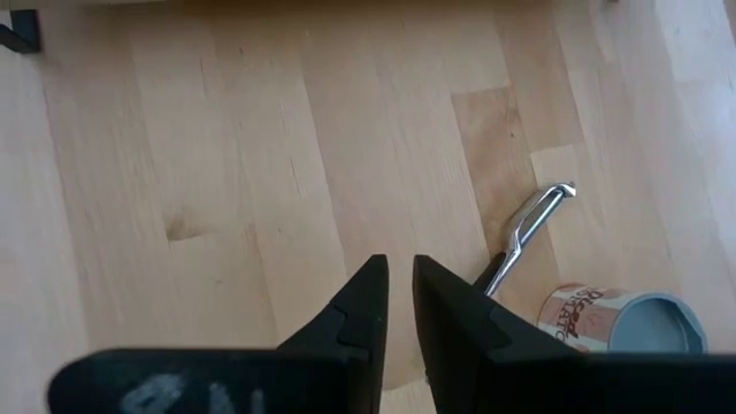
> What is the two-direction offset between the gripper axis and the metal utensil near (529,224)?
Move the gripper 10cm right and 4cm down.
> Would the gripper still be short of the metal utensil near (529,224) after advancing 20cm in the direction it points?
No.
